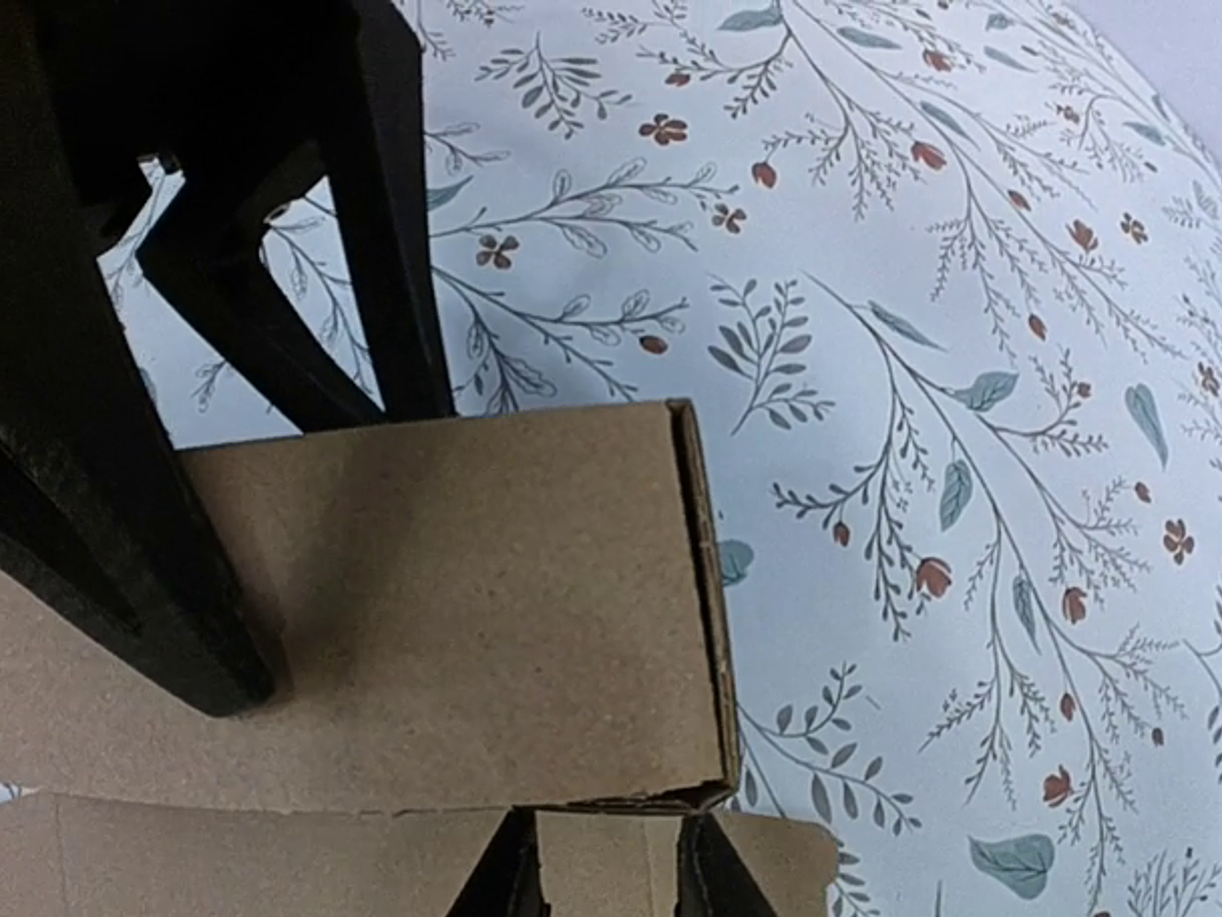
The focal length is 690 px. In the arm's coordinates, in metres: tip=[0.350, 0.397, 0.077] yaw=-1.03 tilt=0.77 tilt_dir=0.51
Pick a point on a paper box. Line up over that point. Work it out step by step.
Paper box: at (489, 602)
Where the gripper would land: (598, 784)
Gap right in the image ≈ -0.014 m
Gap up in the image ≈ 0.032 m
Image right, in the arm's axes = (cos(yaw), sin(yaw)) = (cos(-1.03), sin(-1.03)) = (0.515, -0.857)
Image up, in the arm's axes = (-sin(yaw), cos(yaw)) = (0.857, 0.515)
Move = gap right * image right + gap up * image up = -0.014 * (0.515, -0.857) + 0.032 * (0.857, 0.515) = (0.020, 0.028) m
Target = tip + move = (0.350, 0.397) + (0.020, 0.028) = (0.370, 0.425) m
Distance to move = sqrt(0.020^2 + 0.028^2) = 0.034 m
Lined up already (within 0.02 m)? 0.034 >= 0.02, so no
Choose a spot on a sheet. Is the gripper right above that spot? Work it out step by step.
Sheet: at (923, 246)
Where the gripper would land: (598, 784)
Gap right in the image ≈ 0.116 m
Gap up in the image ≈ 0.164 m
Image right, in the arm's axes = (cos(yaw), sin(yaw)) = (cos(-1.03), sin(-1.03)) = (0.515, -0.857)
Image up, in the arm's axes = (-sin(yaw), cos(yaw)) = (0.857, 0.515)
Move = gap right * image right + gap up * image up = 0.116 * (0.515, -0.857) + 0.164 * (0.857, 0.515) = (0.200, -0.015) m
Target = tip + move = (0.350, 0.397) + (0.200, -0.015) = (0.550, 0.382) m
Distance to move = sqrt(0.200^2 + (-0.015)^2) = 0.201 m
Lined up (within 0.02 m)? 0.201 >= 0.02, so no
